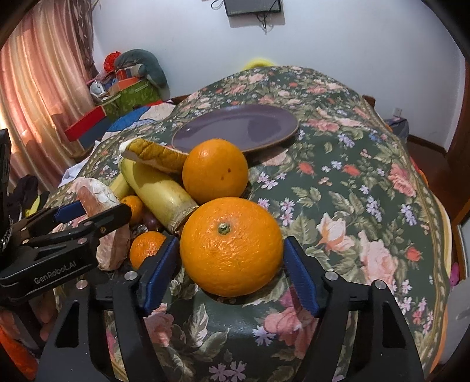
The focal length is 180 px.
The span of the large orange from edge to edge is 61 millimetres.
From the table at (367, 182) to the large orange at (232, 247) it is 177 millimetres.
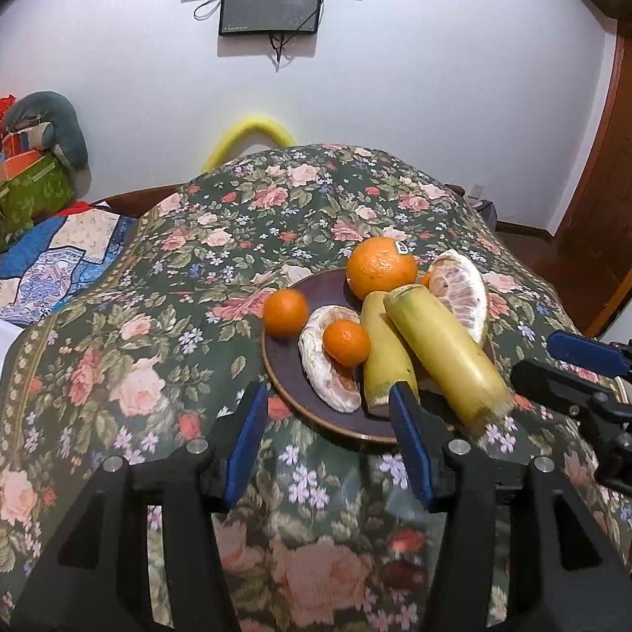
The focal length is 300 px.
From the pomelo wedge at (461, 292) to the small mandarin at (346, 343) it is 98 millimetres.
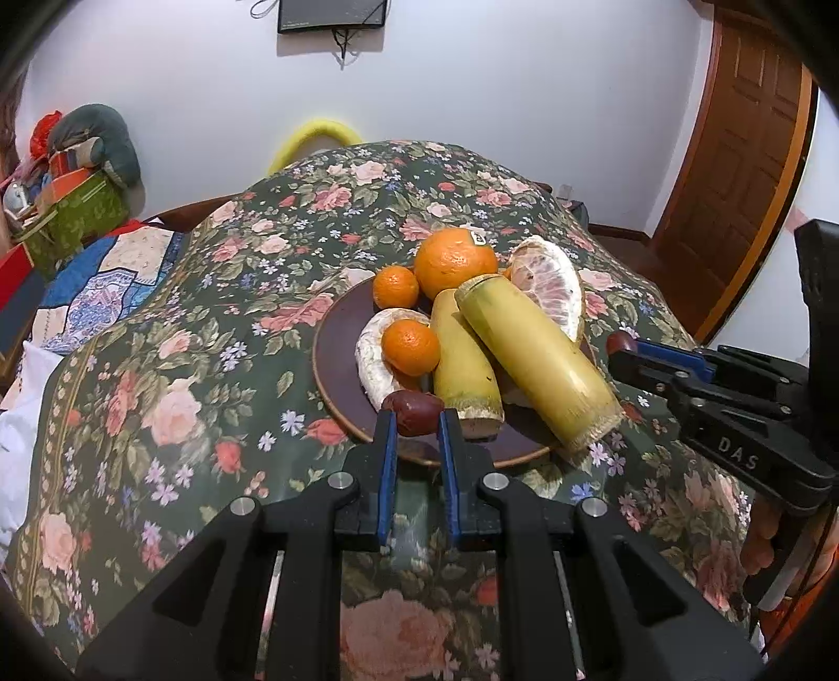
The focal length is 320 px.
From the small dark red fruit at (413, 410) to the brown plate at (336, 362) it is 90 millimetres.
